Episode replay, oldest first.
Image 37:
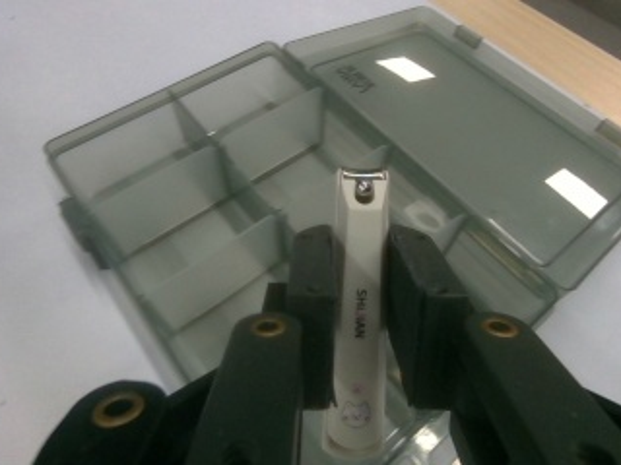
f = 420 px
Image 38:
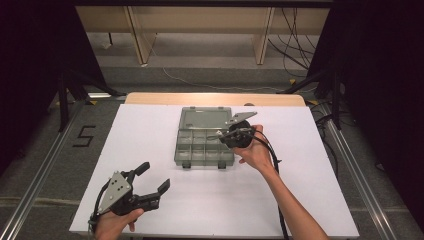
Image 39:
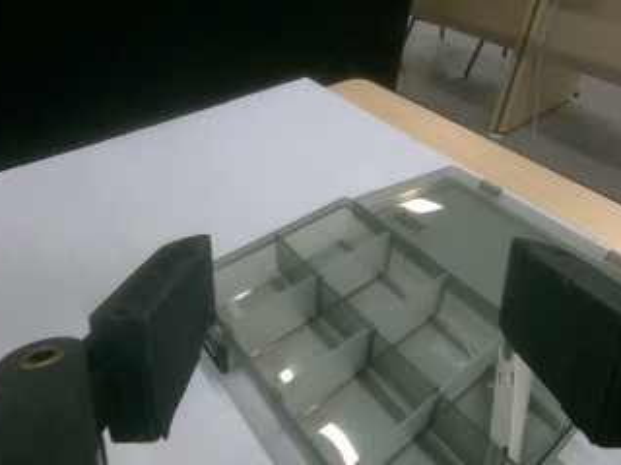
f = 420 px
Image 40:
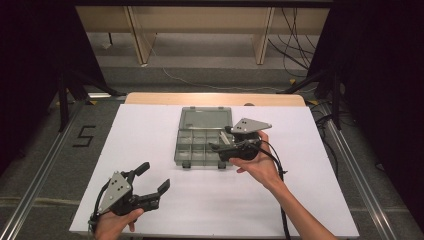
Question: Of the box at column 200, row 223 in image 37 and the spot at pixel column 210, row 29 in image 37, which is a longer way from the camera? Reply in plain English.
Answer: Of the box at column 200, row 223 in image 37 and the spot at pixel column 210, row 29 in image 37, the more distant from the viewpoint is the spot at pixel column 210, row 29 in image 37.

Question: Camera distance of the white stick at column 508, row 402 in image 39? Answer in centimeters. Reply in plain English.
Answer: From the lens, the white stick at column 508, row 402 in image 39 is about 21.5 cm away.

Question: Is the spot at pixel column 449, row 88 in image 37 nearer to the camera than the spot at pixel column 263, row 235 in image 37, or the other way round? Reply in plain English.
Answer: Between the spot at pixel column 263, row 235 in image 37 and the spot at pixel column 449, row 88 in image 37, the one closer to the camera is the spot at pixel column 263, row 235 in image 37.

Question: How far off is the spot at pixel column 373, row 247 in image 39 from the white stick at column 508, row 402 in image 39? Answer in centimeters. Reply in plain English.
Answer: The actual distance between the white stick at column 508, row 402 in image 39 and the spot at pixel column 373, row 247 in image 39 is close to 12.0 cm.

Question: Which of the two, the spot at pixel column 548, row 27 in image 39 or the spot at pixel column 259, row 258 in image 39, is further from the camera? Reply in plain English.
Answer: Of the spot at pixel column 548, row 27 in image 39 and the spot at pixel column 259, row 258 in image 39, the one sitting further away is the spot at pixel column 548, row 27 in image 39.

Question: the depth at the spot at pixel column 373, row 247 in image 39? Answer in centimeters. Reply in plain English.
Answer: The camera sees the spot at pixel column 373, row 247 in image 39 at a depth of 28.3 cm.

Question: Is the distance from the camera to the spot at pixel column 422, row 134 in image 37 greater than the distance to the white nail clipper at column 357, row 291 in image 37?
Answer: Yes

